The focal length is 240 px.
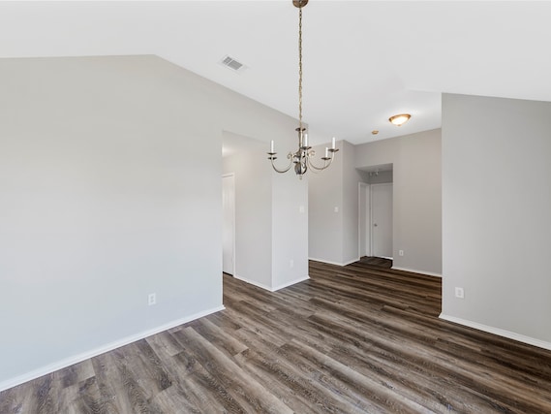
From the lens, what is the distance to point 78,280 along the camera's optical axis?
6.60 ft

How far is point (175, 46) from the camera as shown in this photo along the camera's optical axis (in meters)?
2.22

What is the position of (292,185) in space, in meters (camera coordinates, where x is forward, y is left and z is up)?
(4.18, -0.29, 0.38)

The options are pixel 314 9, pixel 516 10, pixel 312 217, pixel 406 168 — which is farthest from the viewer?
pixel 312 217

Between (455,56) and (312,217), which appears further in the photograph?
(312,217)

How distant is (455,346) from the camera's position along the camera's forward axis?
2.40 metres

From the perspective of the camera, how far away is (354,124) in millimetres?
4422

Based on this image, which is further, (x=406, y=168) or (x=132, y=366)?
(x=406, y=168)

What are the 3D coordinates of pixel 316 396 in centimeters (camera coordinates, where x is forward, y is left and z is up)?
(172, -29, -137)

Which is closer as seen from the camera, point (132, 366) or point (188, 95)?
point (132, 366)

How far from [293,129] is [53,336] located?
4.01 meters

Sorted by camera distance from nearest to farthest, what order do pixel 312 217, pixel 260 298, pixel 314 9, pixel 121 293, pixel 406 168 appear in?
pixel 314 9
pixel 121 293
pixel 260 298
pixel 406 168
pixel 312 217

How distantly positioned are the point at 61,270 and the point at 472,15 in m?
3.57

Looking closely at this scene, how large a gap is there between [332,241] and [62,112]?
5.17 meters

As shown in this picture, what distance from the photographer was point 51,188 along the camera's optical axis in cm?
187

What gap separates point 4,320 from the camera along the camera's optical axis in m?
1.68

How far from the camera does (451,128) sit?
2942 millimetres

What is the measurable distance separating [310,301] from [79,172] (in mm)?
3166

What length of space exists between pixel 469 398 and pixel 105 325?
3.05 meters

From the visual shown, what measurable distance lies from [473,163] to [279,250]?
2.76 metres

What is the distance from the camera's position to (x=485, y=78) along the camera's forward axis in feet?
7.22

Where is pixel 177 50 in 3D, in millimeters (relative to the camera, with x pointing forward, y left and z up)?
(2307, 989, 1564)

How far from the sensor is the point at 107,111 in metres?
2.17
